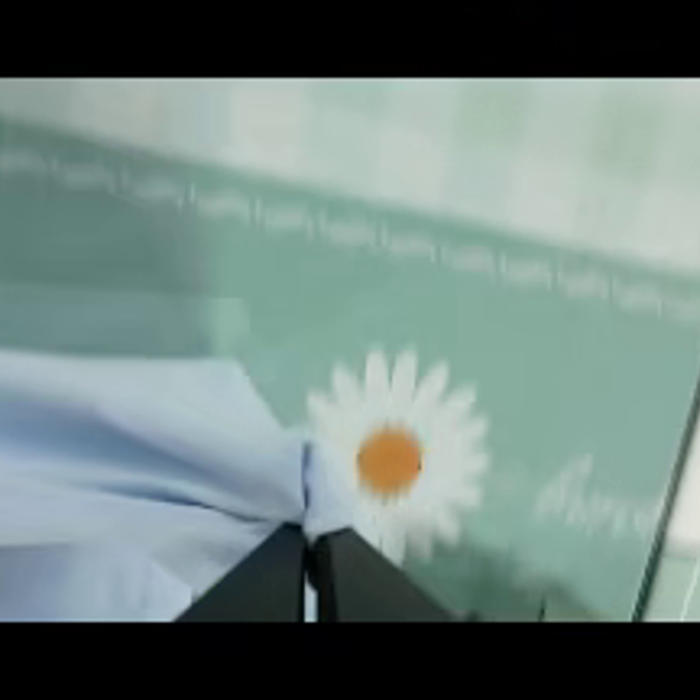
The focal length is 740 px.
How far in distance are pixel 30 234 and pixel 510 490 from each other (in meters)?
0.306

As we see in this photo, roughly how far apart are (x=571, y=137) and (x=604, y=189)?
0.115ft

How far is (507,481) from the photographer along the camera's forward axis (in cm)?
44.5

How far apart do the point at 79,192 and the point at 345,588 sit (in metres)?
0.306

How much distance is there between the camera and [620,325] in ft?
1.477

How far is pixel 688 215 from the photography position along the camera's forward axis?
1.486 feet

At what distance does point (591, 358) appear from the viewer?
0.449 metres

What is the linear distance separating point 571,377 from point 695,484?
0.363 ft

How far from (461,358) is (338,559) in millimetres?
283

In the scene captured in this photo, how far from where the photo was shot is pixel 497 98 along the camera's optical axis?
0.427m

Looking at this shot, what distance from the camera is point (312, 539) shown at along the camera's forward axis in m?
0.174

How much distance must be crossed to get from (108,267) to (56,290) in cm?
3.0

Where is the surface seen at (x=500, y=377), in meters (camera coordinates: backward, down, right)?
(-0.438, 0.016, 0.087)

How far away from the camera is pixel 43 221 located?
38.3 cm

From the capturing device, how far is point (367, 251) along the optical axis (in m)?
0.416

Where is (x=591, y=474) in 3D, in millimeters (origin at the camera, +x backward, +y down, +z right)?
(-457, 76, 146)

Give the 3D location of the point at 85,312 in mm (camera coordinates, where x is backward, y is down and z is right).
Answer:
(-390, -20, -141)

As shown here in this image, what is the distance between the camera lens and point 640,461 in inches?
18.25
